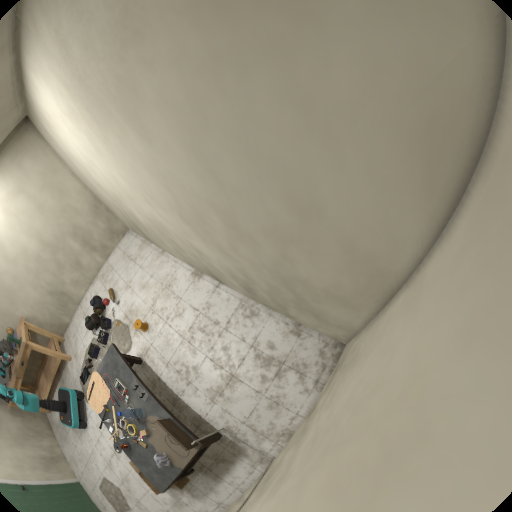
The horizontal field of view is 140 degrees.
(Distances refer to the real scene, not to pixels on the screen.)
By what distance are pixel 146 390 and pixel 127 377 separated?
9.61 inches

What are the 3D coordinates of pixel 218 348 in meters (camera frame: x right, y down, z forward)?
(-0.322, 0.793, 1.662)

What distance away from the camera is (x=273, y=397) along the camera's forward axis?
4.391 ft

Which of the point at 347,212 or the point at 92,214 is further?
the point at 92,214

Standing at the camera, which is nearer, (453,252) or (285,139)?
(453,252)

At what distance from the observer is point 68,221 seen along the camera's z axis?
2078 mm

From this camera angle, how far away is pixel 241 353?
1591 mm

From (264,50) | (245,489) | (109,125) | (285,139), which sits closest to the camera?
(264,50)

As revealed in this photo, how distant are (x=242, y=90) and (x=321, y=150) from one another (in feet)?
0.492

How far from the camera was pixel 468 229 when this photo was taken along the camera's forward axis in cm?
15.1

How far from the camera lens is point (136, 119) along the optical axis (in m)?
0.416

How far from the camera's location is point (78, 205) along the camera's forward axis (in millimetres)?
2143

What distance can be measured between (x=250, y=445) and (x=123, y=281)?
2432 millimetres

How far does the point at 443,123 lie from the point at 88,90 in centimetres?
85.7

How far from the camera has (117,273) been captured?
2.552 metres

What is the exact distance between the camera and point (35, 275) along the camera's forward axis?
69.64 inches

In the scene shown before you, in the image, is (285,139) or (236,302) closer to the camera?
(285,139)

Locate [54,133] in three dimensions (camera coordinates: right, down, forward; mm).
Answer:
(-1678, -1020, 943)

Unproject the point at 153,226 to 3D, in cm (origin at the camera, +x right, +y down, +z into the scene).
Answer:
(-81.3, -23.4, 152.0)

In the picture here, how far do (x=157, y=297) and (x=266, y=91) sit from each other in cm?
230.2

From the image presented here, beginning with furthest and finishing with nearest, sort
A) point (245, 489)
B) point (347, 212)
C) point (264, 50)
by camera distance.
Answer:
point (245, 489)
point (347, 212)
point (264, 50)

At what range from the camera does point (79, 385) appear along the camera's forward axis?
1.755m

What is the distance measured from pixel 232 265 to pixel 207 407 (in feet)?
4.153
